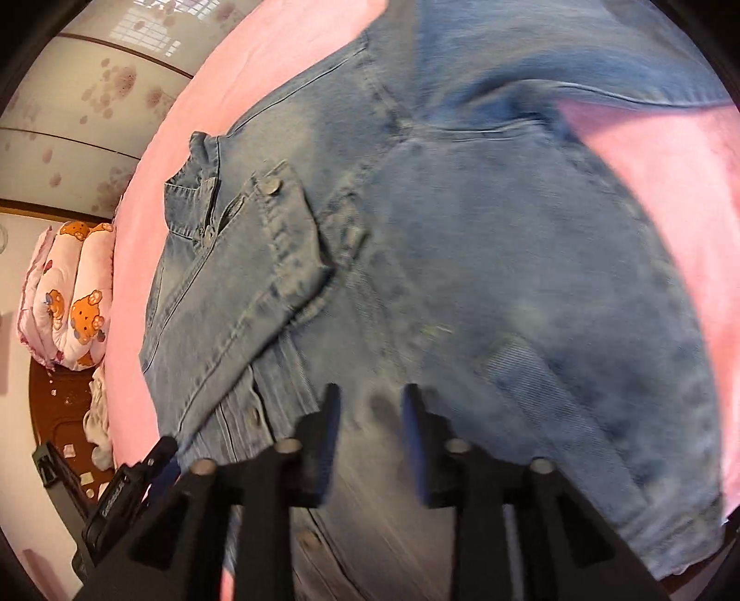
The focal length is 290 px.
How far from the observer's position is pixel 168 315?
1.000 ft

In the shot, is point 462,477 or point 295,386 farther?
point 295,386

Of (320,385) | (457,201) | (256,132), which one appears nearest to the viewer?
(457,201)

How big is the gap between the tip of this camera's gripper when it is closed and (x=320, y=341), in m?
0.05

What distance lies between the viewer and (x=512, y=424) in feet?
0.35

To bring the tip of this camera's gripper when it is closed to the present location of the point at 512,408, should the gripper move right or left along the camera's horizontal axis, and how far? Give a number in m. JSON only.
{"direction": "right", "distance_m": 0.062}

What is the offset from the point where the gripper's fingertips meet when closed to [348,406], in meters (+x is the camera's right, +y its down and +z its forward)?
(-0.014, 0.013, 0.023)

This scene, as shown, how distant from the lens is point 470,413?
11.9cm

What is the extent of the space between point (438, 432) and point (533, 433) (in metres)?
0.05

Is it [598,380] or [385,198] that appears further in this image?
[385,198]

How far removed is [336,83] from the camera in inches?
7.11

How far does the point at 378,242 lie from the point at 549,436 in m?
0.13

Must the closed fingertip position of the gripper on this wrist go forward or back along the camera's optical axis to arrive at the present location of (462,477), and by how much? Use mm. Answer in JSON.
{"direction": "back", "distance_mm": 62}

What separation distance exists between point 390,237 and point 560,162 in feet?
0.33

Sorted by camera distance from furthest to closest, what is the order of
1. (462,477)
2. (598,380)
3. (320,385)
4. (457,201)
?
(320,385) → (457,201) → (598,380) → (462,477)

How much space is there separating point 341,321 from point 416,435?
0.279ft

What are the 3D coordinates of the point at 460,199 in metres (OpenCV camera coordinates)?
(0.045, -0.058, 0.127)

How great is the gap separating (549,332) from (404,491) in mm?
108

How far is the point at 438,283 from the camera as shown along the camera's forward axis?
0.13 meters

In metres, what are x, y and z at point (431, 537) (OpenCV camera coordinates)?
(0.034, 0.122, 0.119)

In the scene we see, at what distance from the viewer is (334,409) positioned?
0.11 meters

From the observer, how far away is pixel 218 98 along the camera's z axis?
1.237 feet

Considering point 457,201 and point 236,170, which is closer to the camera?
point 457,201

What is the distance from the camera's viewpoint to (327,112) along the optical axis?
18.3cm

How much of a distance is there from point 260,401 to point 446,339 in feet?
0.46

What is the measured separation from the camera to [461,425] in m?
0.12

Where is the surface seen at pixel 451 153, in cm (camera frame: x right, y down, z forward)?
(4.3, -8.7, 12.9)
